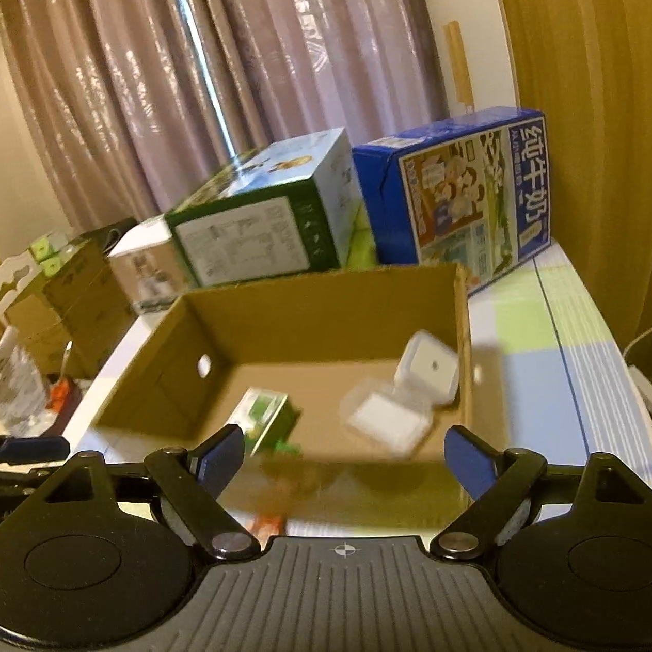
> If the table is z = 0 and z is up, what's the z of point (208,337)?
5.6 cm
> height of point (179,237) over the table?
18.9 cm
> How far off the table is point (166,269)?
13.5 cm
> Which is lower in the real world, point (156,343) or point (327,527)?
Point (327,527)
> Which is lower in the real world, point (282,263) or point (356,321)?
Point (356,321)
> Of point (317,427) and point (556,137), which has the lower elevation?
Point (317,427)
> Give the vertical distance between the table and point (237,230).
17.9 cm
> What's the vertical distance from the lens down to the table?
33.2 cm
